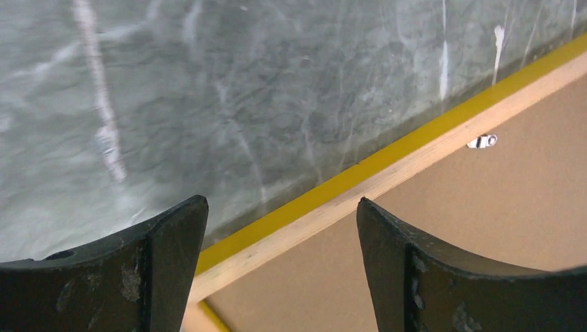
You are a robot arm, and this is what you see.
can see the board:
Yes
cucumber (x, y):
Cucumber not found
